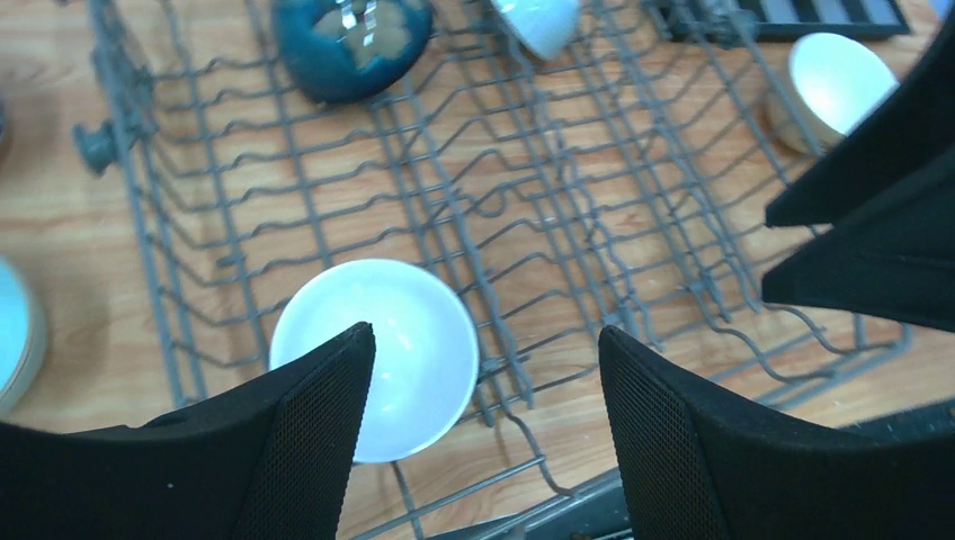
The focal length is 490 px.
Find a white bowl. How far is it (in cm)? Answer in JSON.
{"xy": [380, 291], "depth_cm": 30.5}
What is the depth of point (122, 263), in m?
0.325
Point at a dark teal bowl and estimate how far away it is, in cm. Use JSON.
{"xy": [329, 79], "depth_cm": 33.0}
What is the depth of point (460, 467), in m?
0.330
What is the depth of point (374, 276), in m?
0.296
